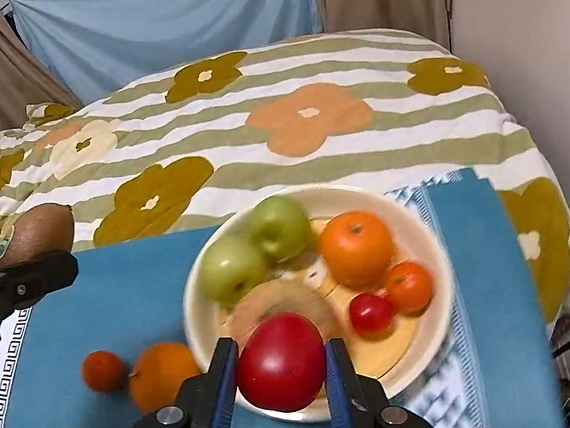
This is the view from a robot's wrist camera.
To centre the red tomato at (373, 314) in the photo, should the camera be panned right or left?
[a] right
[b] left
[a] right
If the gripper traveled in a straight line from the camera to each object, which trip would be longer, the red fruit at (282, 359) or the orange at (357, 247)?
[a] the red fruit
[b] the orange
[b] the orange
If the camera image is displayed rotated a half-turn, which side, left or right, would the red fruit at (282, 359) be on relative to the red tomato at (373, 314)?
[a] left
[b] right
[b] right
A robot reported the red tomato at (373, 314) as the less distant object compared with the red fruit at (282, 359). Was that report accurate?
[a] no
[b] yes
[a] no
